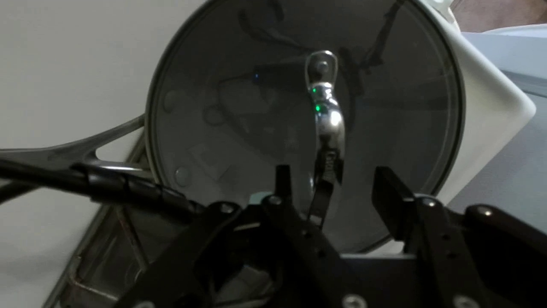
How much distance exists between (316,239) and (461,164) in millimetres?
280

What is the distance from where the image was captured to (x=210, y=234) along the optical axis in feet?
0.337

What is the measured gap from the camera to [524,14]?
1224mm

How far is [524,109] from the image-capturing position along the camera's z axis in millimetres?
298

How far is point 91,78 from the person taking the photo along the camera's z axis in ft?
0.849

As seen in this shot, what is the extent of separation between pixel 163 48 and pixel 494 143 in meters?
0.321

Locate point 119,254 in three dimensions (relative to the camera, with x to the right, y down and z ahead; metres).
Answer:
(-0.166, 0.105, 0.332)

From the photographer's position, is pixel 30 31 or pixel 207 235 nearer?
pixel 207 235

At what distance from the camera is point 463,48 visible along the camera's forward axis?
0.896 feet

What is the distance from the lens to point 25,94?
0.260 m

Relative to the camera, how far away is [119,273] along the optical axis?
0.341 m

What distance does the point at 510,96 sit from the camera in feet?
0.961

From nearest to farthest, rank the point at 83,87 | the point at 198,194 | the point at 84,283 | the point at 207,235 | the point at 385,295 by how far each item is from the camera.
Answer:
the point at 385,295, the point at 207,235, the point at 198,194, the point at 83,87, the point at 84,283

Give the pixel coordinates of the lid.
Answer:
(397, 128)

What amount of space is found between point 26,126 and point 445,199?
402 mm

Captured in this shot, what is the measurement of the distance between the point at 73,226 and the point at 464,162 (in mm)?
396

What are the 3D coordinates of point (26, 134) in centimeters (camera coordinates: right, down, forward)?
(-21.7, -1.8, 27.3)

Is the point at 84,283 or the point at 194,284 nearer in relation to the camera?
the point at 194,284
